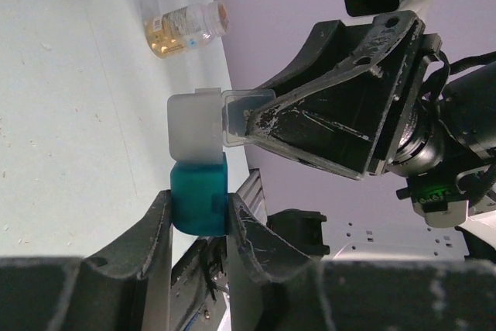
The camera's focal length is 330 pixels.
(1) Please, the length of the pale container (cm)? Round it. Tell me briefly.
Solution: 10 cm.
(2) Depth estimate for the pale container, please. (Unit: cm) Round it. Tell me briefly.
Solution: About 39 cm.
(3) Grasp planning: width of the pale container (cm)? Round it. Tell me briefly.
Solution: Just about 5 cm.
(4) Judging from the image, how far is the pale container @ (186, 29) from the small teal pill box @ (197, 194) (cm)? Round it. Tell me briefly.
Solution: They're about 31 cm apart.
